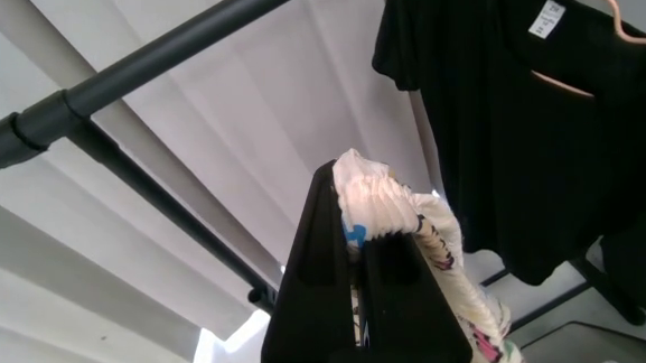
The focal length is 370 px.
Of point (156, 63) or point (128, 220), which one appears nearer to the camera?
point (156, 63)

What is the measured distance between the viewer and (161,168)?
2.556 ft

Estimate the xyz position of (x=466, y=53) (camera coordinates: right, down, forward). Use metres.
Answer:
(0.174, -0.157, 0.447)

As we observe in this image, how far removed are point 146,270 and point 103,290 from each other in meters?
0.113

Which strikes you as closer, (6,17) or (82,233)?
(6,17)

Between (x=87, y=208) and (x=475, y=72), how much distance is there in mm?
766

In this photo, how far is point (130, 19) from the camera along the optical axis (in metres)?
0.543

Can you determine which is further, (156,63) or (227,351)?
(227,351)

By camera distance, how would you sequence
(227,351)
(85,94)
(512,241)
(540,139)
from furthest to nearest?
(227,351), (512,241), (540,139), (85,94)

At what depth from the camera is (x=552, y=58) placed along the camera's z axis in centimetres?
40.8

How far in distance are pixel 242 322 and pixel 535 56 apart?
3.922 ft

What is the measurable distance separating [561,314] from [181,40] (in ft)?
3.931

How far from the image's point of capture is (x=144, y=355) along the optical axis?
1110 millimetres

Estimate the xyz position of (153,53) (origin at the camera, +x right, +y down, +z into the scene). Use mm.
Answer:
(-152, -115, 318)

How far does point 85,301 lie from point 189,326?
0.353 meters

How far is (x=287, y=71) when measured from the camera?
0.695 meters

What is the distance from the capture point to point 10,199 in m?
0.659

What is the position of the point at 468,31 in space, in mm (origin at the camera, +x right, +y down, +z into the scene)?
(170, -176, 429)

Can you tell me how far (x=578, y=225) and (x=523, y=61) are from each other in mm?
300

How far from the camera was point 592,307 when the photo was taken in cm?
103.7

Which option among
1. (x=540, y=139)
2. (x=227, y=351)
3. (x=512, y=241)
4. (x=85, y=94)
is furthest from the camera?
(x=227, y=351)

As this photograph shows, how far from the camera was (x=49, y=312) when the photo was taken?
83.9 cm

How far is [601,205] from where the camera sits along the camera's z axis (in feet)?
1.708
